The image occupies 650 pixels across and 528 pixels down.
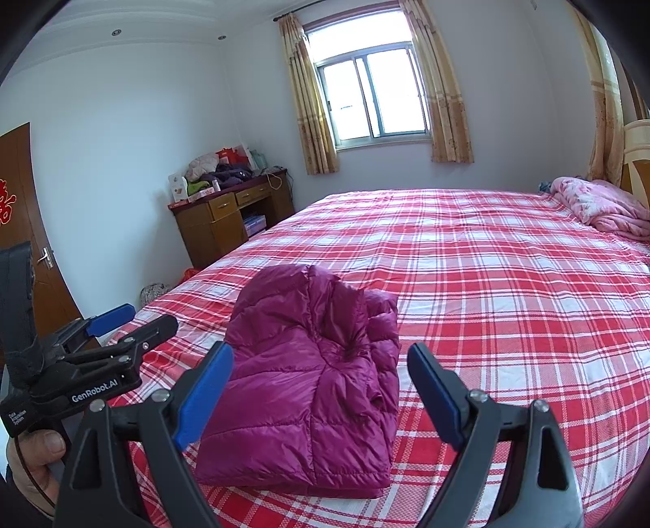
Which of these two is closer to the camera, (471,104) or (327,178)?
(471,104)

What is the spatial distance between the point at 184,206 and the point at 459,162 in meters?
2.306

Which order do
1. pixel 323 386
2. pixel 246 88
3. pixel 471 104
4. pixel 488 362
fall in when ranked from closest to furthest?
1. pixel 323 386
2. pixel 488 362
3. pixel 471 104
4. pixel 246 88

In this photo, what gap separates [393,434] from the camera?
187mm

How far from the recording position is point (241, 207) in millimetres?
2054

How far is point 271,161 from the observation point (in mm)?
2509

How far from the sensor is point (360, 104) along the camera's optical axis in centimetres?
186.2

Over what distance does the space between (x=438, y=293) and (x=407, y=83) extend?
2.102m

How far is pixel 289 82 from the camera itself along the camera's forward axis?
1.946 metres

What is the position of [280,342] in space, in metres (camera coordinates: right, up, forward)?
(-0.043, -0.077, 0.292)

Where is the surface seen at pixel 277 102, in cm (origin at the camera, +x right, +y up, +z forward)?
(-41.0, 185.5, 212.5)

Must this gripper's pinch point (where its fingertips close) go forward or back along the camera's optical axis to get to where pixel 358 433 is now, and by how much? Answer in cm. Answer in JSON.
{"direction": "forward", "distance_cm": 5.0}

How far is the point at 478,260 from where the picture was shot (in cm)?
51.0

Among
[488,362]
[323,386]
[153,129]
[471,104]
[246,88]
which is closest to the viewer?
[323,386]

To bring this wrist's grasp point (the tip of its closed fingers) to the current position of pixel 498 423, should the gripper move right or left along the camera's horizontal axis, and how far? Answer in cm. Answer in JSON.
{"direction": "right", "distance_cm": 5.7}

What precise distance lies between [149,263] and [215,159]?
115.7 cm

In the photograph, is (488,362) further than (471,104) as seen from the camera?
No

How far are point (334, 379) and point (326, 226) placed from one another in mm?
785

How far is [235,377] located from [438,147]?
80.47 inches

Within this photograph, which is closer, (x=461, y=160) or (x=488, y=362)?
(x=488, y=362)

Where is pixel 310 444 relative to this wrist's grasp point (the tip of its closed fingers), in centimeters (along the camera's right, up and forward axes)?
(-0.6, -10.7, 5.2)

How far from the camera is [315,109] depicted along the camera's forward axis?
192.3 cm

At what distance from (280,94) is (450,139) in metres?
1.744

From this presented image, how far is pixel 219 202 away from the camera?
1.832 metres

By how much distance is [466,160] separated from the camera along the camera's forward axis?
59.07 inches

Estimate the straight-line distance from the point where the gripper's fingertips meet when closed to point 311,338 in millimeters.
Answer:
173

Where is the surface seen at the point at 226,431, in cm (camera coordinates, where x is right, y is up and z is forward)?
(-8.6, -14.7, 19.5)
